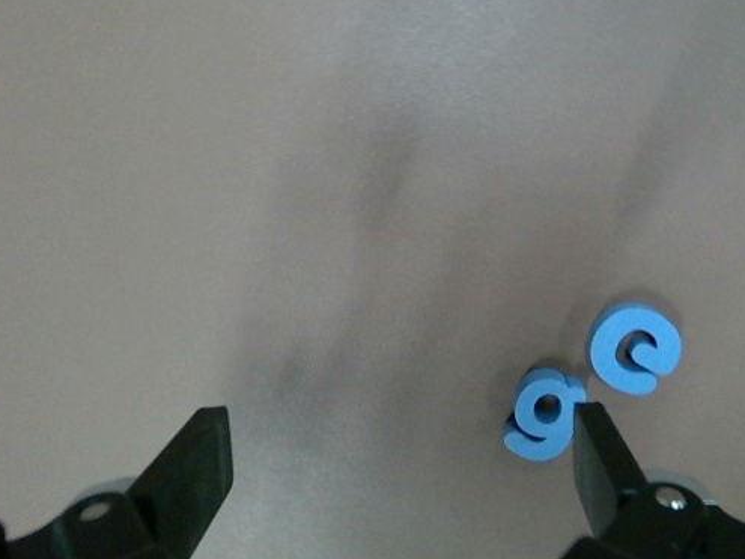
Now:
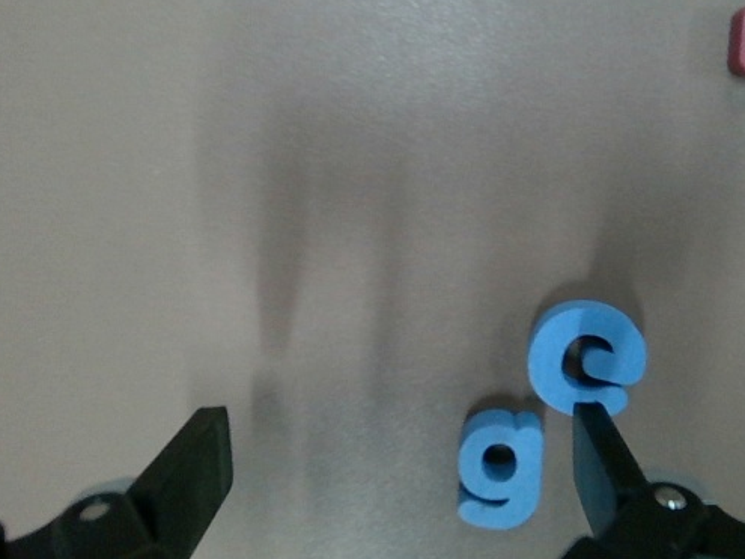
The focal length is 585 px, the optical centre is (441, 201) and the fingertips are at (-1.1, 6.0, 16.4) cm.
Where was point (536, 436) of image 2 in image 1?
[581, 394]
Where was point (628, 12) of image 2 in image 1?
[721, 109]
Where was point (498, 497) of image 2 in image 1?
[539, 435]
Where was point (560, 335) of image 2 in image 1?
[622, 325]
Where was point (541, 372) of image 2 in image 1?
[599, 349]
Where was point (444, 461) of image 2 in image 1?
[503, 400]
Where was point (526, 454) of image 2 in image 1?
[569, 406]
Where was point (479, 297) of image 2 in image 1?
[556, 285]
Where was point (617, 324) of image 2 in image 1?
[665, 329]
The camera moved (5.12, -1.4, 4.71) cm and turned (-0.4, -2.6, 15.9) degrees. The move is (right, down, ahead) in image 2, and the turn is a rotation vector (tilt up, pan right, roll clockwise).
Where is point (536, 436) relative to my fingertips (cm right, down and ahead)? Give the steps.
In image 1: (581, 394)
Lens distortion: small
With the camera's turn undone = (581, 394) rotated by (0.4, 2.6, -15.9) degrees = (657, 342)
Disparity in x = 657 - 536 = 121 px
Pixels from centre = 657 - 441 = 216 px
Depth = (focal length × move right - pixels from centre × move ahead) / disparity = (585 × 5.12 - 216 × 4.71) / 121 = (2995.2 - 1017.36) / 121 = 1977.84 / 121 = 16.3 cm
Right of the camera = (x - centre x) × depth / focal length = (536 - 441) × 16.3 / 585 = 2.6 cm
Down from the camera = (y - centre y) × depth / focal length = (436 - 201) × 16.3 / 585 = 6.5 cm
Offset = (right, down, depth) - fingertips = (2.6, 6.5, 16.3) - (-1.1, 6.0, 16.4) = (3.7, 0.5, -0.1) cm
Would the fingertips close on that exact spot? maybe
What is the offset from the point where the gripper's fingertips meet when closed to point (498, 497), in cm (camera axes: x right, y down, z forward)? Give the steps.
In image 1: (539, 435)
Lens distortion: small
With the camera's turn undone = (539, 435) rotated by (0.4, 2.6, -15.9) degrees = (626, 393)
Disparity in x = 626 - 498 = 128 px
Pixels from centre = 626 - 441 = 185 px
Depth = (focal length × move right - pixels from centre × move ahead) / disparity = (585 × 5.12 - 185 × 4.71) / 128 = (2995.2 - 871.35) / 128 = 2123.85 / 128 = 16.6 cm
Right of the camera = (x - centre x) × depth / focal length = (498 - 441) × 16.6 / 585 = 1.6 cm
Down from the camera = (y - centre y) × depth / focal length = (497 - 201) × 16.6 / 585 = 8.4 cm
Offset = (right, down, depth) - fingertips = (1.6, 8.4, 16.6) - (-1.1, 6.0, 16.4) = (2.7, 2.4, 0.2) cm
Would the fingertips close on that exact spot? no
